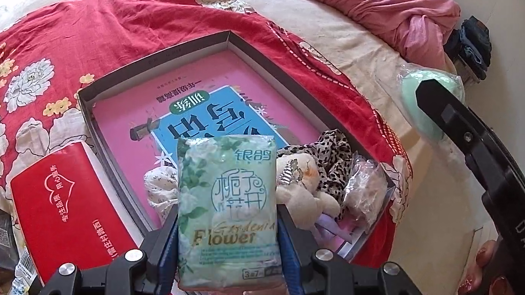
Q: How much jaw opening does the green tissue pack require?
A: My estimate is 4.3cm.
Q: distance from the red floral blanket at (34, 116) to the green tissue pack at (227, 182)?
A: Just about 28.6cm.
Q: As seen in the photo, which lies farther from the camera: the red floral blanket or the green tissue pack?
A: The red floral blanket is deeper.
